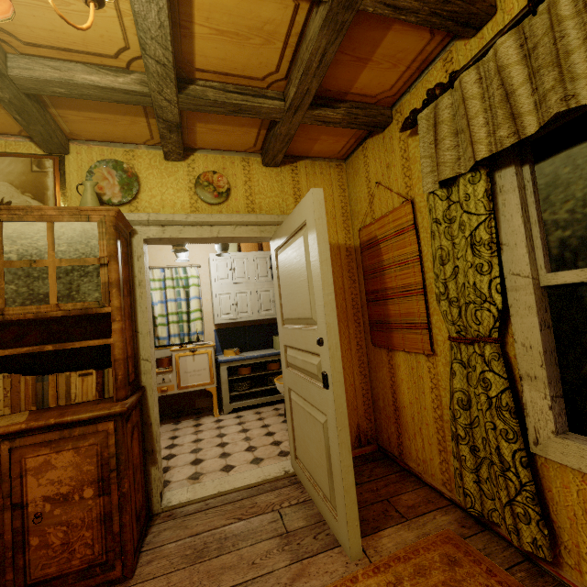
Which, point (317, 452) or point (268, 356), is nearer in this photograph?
point (317, 452)

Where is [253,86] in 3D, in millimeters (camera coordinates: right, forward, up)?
(-266, 1956, 1378)

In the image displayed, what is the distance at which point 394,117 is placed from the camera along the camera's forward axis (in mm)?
2270

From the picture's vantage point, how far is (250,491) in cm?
238

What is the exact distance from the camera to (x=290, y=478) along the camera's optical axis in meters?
2.51

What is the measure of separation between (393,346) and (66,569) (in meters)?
2.47

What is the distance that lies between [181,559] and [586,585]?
2055 mm

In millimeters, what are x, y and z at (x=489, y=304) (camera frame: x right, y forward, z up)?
(1022, 1531, -55)

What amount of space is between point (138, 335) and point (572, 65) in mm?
2802

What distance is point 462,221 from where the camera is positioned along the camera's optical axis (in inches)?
63.7

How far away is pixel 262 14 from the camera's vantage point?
4.90 ft

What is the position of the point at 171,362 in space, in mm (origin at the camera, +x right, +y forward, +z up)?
(-1877, 4500, -1062)

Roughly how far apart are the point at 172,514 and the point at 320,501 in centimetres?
113

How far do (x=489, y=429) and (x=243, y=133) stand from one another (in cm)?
267

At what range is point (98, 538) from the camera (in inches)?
64.4

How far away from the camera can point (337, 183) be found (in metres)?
2.99

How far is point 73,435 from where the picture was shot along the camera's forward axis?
1632mm

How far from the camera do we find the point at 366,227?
8.87 ft

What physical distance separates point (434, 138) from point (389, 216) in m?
0.74

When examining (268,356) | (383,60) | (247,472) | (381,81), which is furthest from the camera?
(268,356)

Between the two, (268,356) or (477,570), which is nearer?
(477,570)

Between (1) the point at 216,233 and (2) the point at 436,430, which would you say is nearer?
(2) the point at 436,430

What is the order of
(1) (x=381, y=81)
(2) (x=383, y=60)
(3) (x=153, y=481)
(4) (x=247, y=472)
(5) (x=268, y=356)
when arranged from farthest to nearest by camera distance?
(5) (x=268, y=356) > (4) (x=247, y=472) > (3) (x=153, y=481) > (1) (x=381, y=81) > (2) (x=383, y=60)
